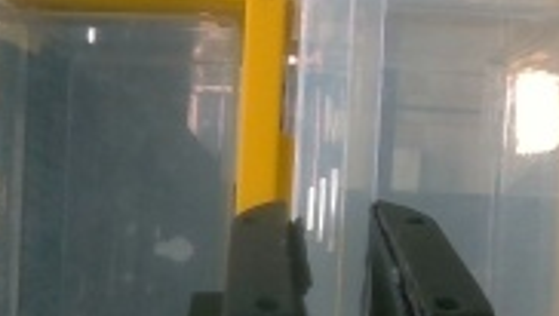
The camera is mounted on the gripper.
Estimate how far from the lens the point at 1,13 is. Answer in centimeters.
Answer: Seen from the camera, the point at 1,13 lies at a depth of 19.7 cm.
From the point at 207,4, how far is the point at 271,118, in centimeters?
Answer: The 3D distance between the point at 207,4 and the point at 271,118 comes to 3.9 cm.
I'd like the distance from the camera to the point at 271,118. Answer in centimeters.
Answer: From the lens, the point at 271,118 is about 19.3 cm away.
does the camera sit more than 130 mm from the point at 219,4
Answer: Yes
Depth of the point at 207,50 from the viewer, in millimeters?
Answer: The distance from the camera to the point at 207,50 is 203 mm.
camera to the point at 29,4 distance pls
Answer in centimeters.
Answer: The point at 29,4 is at a depth of 20.0 cm.
